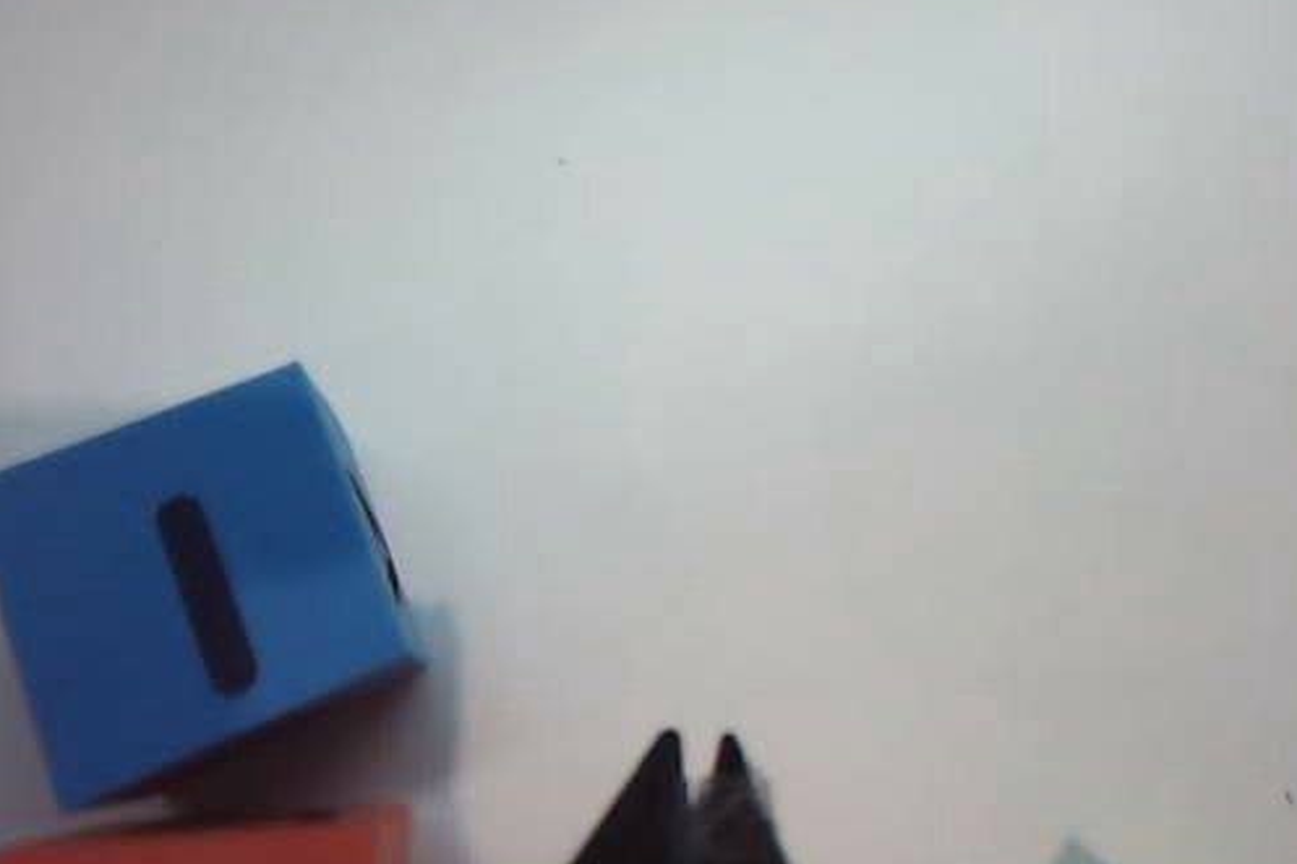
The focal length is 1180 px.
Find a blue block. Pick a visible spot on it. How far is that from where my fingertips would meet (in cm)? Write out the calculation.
Where the fingertips would meet: pixel (694, 781), depth: about 9.5 cm
Blue block: pixel (191, 578), depth: about 18.1 cm
Forward = object depth - fingertip depth = 18.1 - 9.5 = 8.6 cm
Right of the fingertips: about -8.4 cm
Down from the fingertips: about 0.3 cm
Total distance = sqrt(forward^2 + right^2 + down^2) = sqrt(8.6^2 + (-8.4)^2 + 0.3^2) = 12.0 cm
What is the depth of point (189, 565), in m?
0.181
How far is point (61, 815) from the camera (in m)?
0.209
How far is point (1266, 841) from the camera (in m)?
0.255
